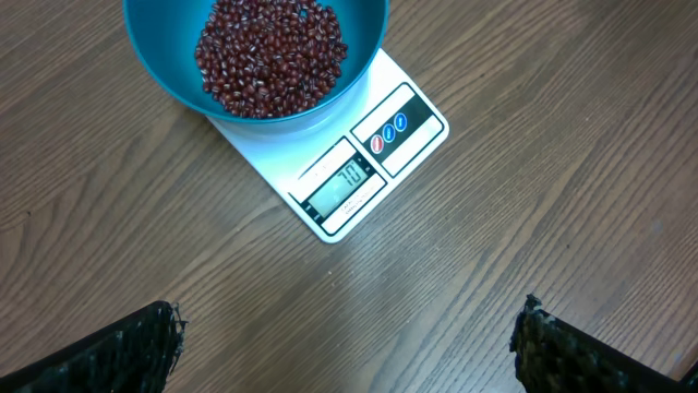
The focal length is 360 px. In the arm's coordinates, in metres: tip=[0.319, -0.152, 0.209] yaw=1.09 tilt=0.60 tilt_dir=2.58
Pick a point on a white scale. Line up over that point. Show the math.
White scale: pixel (333, 157)
Where the gripper would land: (334, 270)
Gap right in the picture ~ -0.004 m
Gap up in the picture ~ 0.094 m
Picture right, in the arm's axes = (cos(yaw), sin(yaw)) = (cos(1.09), sin(1.09)) = (0.462, 0.887)
Picture up, in the arm's axes = (-sin(yaw), cos(yaw)) = (-0.887, 0.462)
Move = gap right * picture right + gap up * picture up = -0.004 * (0.462, 0.887) + 0.094 * (-0.887, 0.462) = (-0.085, 0.040) m
Goal = tip + move = (0.319, -0.152) + (-0.085, 0.040) = (0.234, -0.112) m
Length of the move = sqrt((-0.085)**2 + 0.040**2) = 0.094 m
Lined up before moving (within 0.02 m)? 0.094 >= 0.02, so no
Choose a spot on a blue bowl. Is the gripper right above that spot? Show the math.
Blue bowl: pixel (166, 22)
Where the gripper would land: (334, 270)
Gap right in the picture ~ -0.125 m
Gap up in the picture ~ 0.177 m
Picture right, in the arm's axes = (cos(yaw), sin(yaw)) = (cos(1.09), sin(1.09)) = (0.462, 0.887)
Picture up, in the arm's axes = (-sin(yaw), cos(yaw)) = (-0.887, 0.462)
Move = gap right * picture right + gap up * picture up = -0.125 * (0.462, 0.887) + 0.177 * (-0.887, 0.462) = (-0.215, -0.029) m
Goal = tip + move = (0.319, -0.152) + (-0.215, -0.029) = (0.104, -0.181) m
Length of the move = sqrt((-0.215)**2 + (-0.029)**2) = 0.217 m
Lined up (within 0.02 m)? 0.217 >= 0.02, so no
